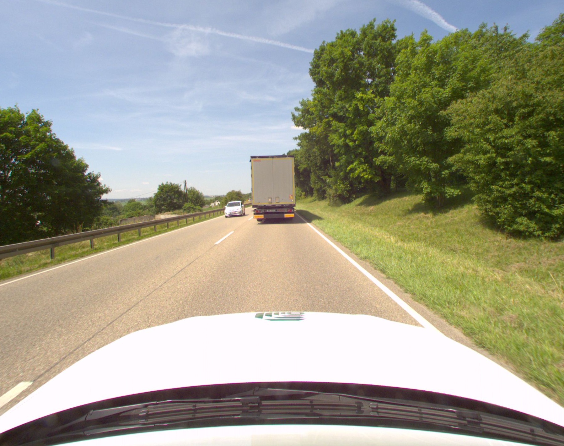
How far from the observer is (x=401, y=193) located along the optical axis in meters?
26.8

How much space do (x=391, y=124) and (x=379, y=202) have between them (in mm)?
10830

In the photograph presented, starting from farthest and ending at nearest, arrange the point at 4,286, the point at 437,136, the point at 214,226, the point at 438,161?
the point at 214,226 > the point at 438,161 > the point at 437,136 > the point at 4,286

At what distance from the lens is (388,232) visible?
515 inches

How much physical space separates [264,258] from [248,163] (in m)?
10.1

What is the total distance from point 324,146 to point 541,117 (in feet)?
118

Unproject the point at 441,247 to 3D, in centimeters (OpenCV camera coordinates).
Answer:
(477, 70, 935)

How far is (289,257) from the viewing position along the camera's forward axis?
7.97 meters

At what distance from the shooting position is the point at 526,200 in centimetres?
871

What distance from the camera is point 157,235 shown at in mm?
15745

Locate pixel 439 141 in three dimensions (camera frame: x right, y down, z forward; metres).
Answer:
(7.94, -4.07, 15.27)

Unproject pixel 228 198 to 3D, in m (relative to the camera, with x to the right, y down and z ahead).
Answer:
(-12.15, -5.60, 69.05)

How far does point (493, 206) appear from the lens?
1009 cm

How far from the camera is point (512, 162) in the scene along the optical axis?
28.4 ft

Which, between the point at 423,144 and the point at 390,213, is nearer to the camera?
the point at 423,144

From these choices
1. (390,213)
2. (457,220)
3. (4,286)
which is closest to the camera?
(4,286)

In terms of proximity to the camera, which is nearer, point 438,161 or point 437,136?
point 437,136

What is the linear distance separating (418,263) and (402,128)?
11.4 meters

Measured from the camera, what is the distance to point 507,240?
916 centimetres

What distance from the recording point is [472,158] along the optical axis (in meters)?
9.98

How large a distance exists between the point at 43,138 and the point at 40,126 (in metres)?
1.90

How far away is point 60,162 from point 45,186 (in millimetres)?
3330

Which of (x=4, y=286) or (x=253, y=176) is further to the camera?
(x=253, y=176)
